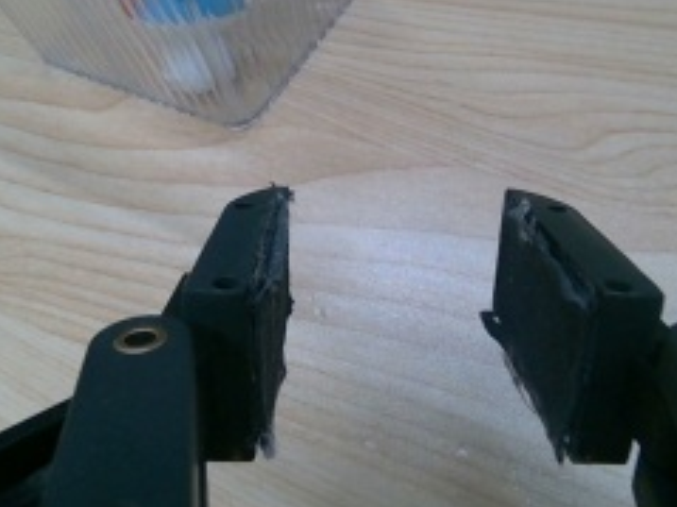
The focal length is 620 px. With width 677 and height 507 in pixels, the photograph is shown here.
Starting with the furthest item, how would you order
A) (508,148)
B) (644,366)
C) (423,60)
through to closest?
(423,60), (508,148), (644,366)

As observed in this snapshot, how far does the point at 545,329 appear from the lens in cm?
8.6

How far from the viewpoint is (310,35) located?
0.660ft

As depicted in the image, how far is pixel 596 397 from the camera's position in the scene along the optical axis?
0.253ft

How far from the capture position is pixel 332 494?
0.137 metres

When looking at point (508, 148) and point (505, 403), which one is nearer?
point (505, 403)

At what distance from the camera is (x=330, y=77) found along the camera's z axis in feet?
0.652

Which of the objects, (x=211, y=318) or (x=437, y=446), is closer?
(x=211, y=318)

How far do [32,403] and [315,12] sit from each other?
0.142 m

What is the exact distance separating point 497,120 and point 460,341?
7.0cm

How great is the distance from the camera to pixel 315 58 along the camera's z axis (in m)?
0.205

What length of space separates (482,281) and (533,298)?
2.57 inches

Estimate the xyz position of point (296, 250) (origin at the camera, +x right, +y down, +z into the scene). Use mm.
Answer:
(-12, -1, 169)

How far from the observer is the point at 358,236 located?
168 millimetres

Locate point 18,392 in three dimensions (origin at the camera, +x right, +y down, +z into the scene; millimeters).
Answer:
(-83, 36, 162)

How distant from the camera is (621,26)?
189 millimetres

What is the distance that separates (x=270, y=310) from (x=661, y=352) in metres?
0.048
